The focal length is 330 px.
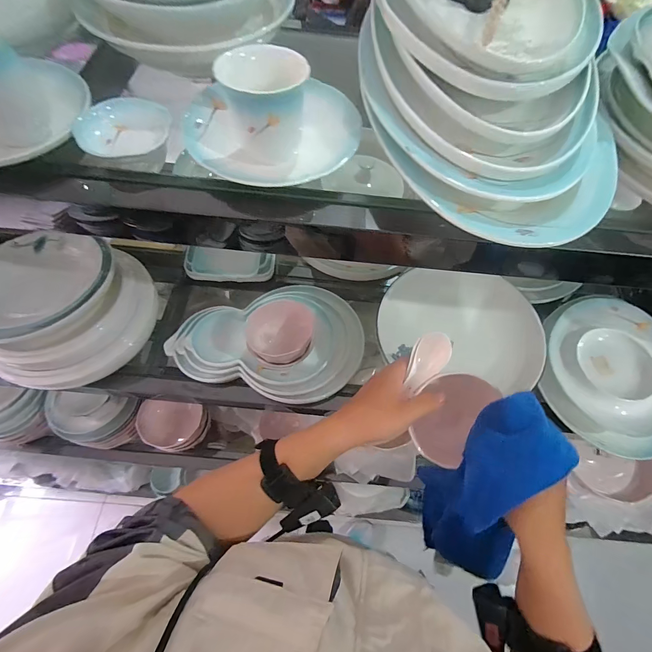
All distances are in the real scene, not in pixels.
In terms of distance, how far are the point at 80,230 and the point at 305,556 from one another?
2.175 m

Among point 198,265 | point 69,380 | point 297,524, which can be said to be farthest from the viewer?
point 198,265

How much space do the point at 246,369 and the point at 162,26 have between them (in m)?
0.481

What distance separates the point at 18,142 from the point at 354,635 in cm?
56.3

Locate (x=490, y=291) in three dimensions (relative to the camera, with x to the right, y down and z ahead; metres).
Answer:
(0.287, -0.057, 0.571)

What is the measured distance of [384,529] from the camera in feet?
4.245

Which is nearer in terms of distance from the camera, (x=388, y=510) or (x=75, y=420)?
(x=75, y=420)

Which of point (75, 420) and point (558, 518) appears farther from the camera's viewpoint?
point (75, 420)

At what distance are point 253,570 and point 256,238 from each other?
1663 mm

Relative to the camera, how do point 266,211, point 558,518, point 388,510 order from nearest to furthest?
1. point 558,518
2. point 266,211
3. point 388,510

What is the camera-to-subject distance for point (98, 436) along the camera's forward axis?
84.0 centimetres

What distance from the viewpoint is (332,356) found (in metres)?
0.614

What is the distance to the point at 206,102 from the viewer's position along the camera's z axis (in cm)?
38.7

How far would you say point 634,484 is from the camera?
636 millimetres

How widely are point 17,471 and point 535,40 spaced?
5.536 feet

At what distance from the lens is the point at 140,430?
0.824m

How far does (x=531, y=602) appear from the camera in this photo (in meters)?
0.311

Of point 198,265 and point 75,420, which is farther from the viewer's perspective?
point 75,420

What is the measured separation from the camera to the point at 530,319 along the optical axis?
0.535 m

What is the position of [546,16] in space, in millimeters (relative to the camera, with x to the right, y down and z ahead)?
(212, -296, 330)

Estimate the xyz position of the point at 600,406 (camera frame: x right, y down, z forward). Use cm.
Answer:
(49.9, 14.7, 57.4)

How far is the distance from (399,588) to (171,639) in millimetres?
221

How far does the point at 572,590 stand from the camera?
29.5cm
